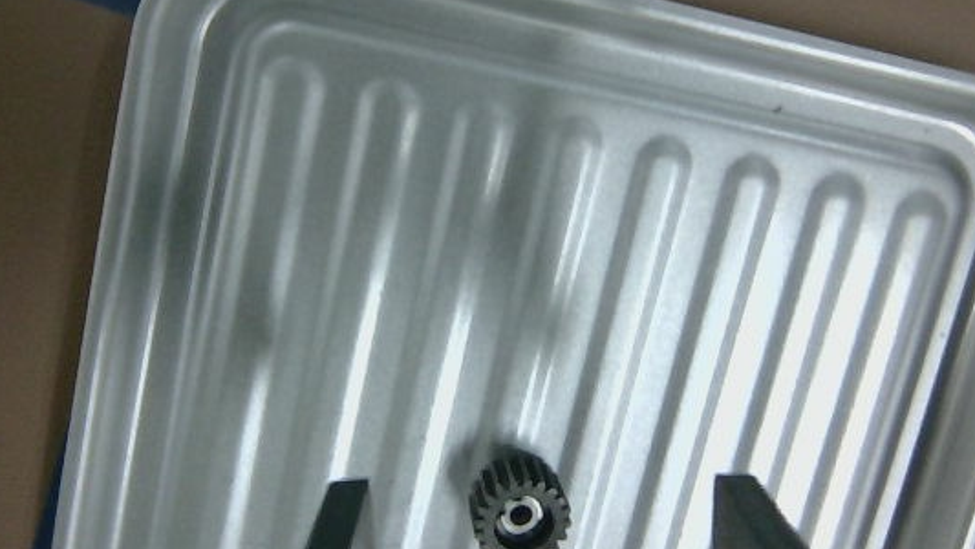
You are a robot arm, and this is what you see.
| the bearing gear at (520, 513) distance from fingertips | 3 centimeters. |
